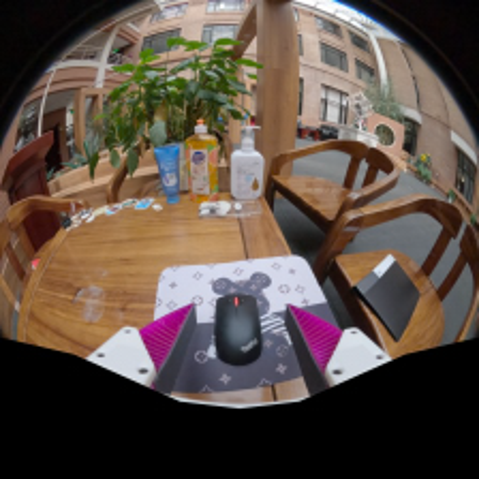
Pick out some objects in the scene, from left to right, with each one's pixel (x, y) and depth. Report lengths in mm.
- blue squeeze tube: [167, 157], 423 mm
- yellow dish soap bottle: [202, 148], 405 mm
- black computer mouse: [236, 326], 197 mm
- white pump bottle: [246, 165], 449 mm
- mouse pad: [276, 283], 282 mm
- wooden chair: [323, 202], 899 mm

